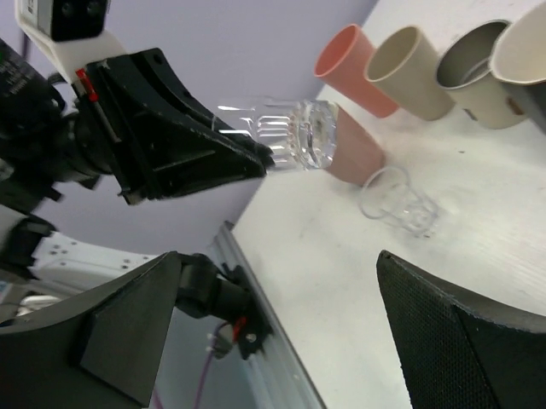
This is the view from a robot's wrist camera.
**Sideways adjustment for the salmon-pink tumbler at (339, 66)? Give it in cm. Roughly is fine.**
right by 8 cm

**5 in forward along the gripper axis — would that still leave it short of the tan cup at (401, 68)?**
yes

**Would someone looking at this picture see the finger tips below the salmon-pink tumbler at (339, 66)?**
yes

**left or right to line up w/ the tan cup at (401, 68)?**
right

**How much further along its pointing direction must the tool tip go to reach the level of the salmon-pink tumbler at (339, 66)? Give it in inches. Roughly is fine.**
about 14 in

